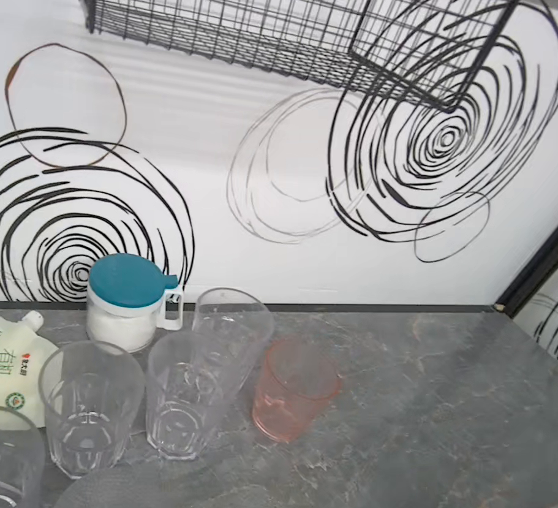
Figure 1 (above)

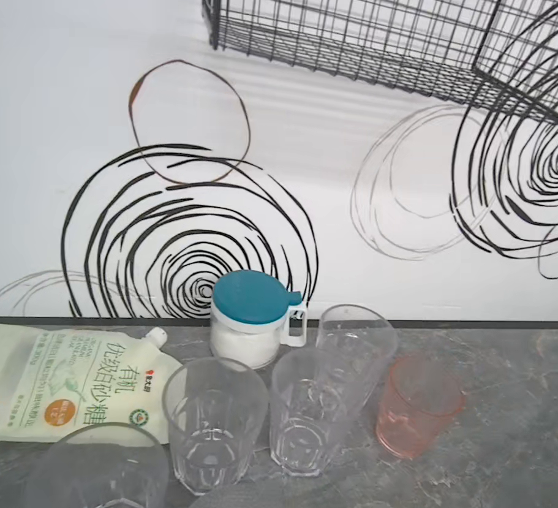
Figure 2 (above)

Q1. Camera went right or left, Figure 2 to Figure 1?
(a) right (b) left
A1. (a)

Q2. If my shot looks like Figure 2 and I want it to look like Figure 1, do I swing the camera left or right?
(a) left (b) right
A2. (b)

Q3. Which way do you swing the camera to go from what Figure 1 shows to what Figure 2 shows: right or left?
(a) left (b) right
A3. (a)

